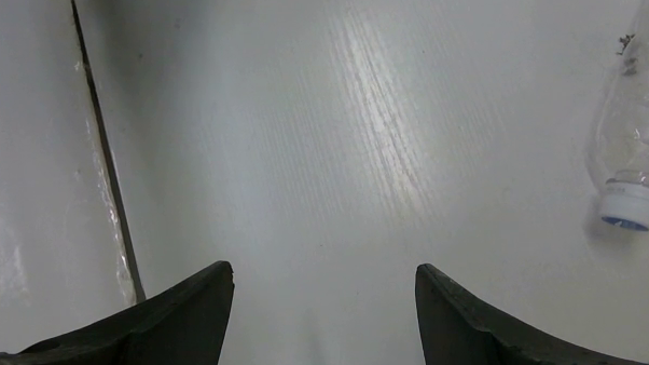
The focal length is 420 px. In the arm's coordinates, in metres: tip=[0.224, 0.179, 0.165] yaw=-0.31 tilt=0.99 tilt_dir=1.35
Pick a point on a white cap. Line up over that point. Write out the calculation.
White cap: at (632, 205)
Spot straight below the gripper: (361, 270)
Gap right in the picture ~ 0.160 m
Gap up in the picture ~ 0.039 m
Picture right, in the arm's axes = (cos(yaw), sin(yaw)) = (cos(-0.31), sin(-0.31)) = (0.952, -0.305)
Picture up, in the arm's axes = (-sin(yaw), cos(yaw)) = (0.305, 0.952)
Move = gap right * picture right + gap up * picture up = 0.160 * (0.952, -0.305) + 0.039 * (0.305, 0.952) = (0.164, -0.012) m
Target = tip + move = (0.224, 0.179) + (0.164, -0.012) = (0.388, 0.167) m
Length of the move = sqrt(0.164**2 + (-0.012)**2) = 0.164 m
Already lined up (within 0.02 m)? 0.164 >= 0.02, so no
